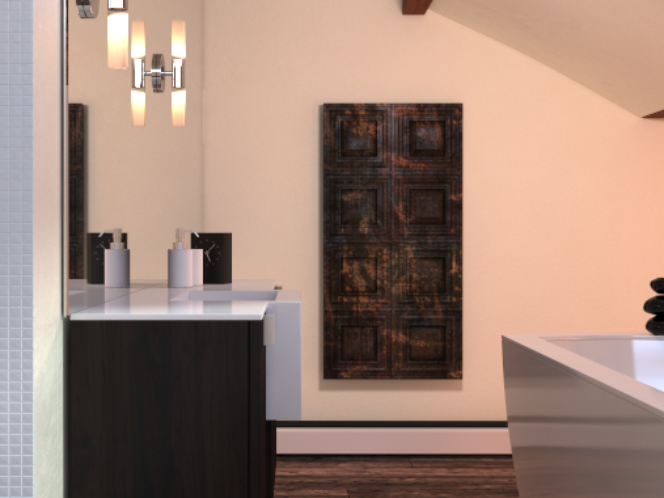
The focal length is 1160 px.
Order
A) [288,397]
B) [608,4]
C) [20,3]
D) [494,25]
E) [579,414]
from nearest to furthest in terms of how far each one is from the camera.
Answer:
[20,3], [288,397], [579,414], [608,4], [494,25]

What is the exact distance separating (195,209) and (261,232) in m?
0.52

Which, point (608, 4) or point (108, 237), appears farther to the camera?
point (608, 4)

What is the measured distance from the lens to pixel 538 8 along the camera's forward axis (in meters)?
4.64

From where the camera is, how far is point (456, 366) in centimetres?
540

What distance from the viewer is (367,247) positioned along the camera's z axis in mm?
5373

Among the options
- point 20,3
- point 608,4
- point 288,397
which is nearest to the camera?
point 20,3

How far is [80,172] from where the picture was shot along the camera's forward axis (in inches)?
90.5

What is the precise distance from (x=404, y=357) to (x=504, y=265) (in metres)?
0.64

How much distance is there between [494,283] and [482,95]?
88 centimetres

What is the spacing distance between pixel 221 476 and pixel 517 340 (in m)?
1.86

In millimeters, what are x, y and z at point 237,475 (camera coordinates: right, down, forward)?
(-181, 432, 2215)

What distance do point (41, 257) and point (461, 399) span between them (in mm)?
3699

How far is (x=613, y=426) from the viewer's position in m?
2.66

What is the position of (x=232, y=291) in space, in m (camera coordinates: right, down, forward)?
(-0.27, 0.12, 3.17)

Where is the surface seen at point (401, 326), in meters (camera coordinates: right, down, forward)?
(0.32, 0.36, 5.38)

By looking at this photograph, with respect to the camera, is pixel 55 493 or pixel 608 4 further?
pixel 608 4

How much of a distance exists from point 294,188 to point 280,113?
35cm

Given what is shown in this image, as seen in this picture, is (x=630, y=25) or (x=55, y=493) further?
(x=630, y=25)

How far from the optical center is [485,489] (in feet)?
15.1

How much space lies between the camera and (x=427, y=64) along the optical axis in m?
5.45

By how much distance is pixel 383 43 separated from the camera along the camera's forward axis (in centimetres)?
544

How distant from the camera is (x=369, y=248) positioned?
5368 mm
